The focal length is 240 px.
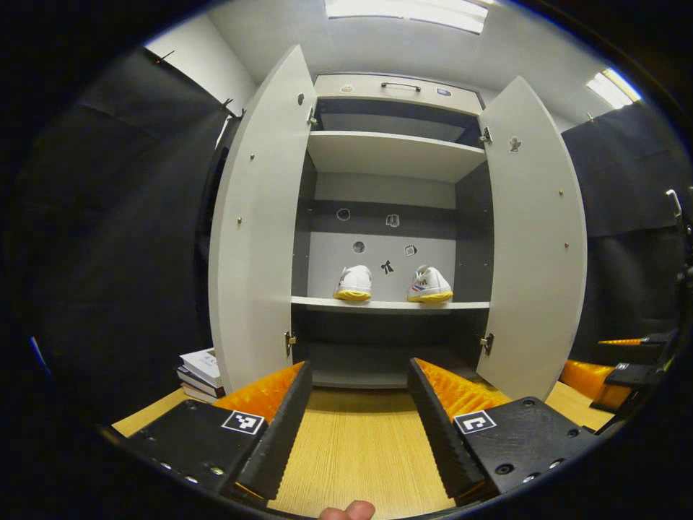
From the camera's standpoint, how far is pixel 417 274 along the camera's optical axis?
0.503 meters

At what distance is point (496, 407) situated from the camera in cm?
6.0

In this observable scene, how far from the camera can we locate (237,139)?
8.49 inches

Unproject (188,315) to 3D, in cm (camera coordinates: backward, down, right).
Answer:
(-77.3, 26.2, -67.5)

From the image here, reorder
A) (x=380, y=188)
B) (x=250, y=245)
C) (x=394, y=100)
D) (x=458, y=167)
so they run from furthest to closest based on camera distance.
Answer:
(x=380, y=188), (x=458, y=167), (x=394, y=100), (x=250, y=245)

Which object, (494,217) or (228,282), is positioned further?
(494,217)

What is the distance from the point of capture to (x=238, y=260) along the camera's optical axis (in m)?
0.255

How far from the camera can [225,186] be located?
214 millimetres

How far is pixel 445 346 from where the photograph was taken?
60.7cm

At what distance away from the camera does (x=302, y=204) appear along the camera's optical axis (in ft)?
1.864

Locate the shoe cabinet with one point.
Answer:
(397, 87)

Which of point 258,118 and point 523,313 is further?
point 523,313

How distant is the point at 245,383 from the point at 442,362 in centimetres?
47.3

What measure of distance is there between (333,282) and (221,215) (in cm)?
53.5

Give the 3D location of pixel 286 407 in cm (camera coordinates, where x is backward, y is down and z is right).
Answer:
(-8.7, 8.1, -3.1)

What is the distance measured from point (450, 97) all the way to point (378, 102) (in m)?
0.221

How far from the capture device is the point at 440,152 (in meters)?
0.499

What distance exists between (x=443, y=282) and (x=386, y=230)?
1.161 ft
